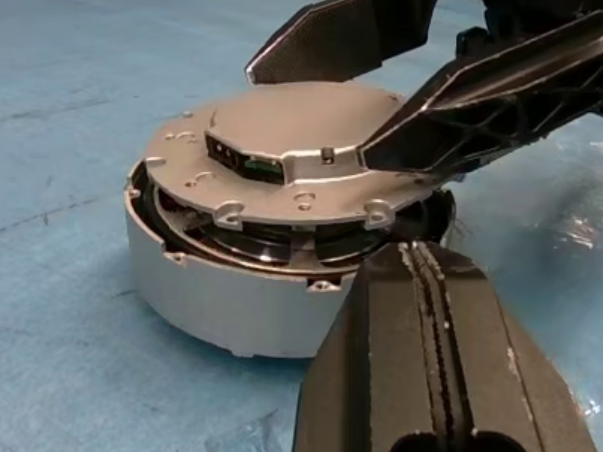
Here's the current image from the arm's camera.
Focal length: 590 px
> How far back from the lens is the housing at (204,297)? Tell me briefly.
Around 5.7 inches.
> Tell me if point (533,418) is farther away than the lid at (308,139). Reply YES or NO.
NO
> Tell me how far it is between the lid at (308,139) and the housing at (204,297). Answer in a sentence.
I get 1.9 inches.
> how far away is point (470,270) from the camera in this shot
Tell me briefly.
Estimated at 3.2 inches.
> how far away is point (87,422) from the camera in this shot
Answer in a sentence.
It's 5.5 inches away.
